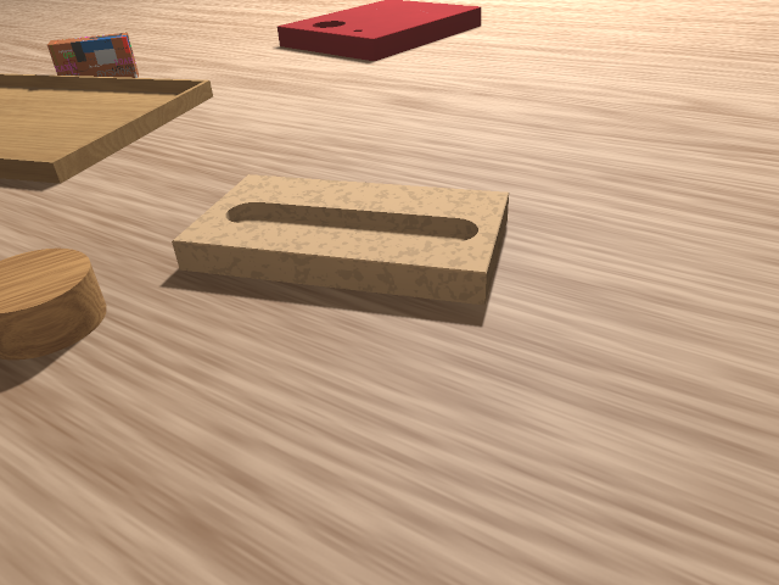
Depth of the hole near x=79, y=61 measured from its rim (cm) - 0.4 cm
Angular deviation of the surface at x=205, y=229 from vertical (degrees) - 90 deg
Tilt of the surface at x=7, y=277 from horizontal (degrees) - 0 deg
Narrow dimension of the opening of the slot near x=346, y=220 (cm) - 2.2 cm
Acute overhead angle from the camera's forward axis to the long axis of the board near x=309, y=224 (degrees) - 72 deg
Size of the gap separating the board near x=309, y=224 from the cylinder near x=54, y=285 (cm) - 3.4 cm
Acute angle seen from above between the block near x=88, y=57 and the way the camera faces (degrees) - 76 deg
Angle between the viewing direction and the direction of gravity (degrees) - 56 deg
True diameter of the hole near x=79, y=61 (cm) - 1.8 cm
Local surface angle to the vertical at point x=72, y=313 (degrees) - 0 deg
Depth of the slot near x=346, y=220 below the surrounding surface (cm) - 0.7 cm
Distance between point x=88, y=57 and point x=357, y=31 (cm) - 25.1 cm
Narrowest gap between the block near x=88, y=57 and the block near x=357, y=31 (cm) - 15.1 cm
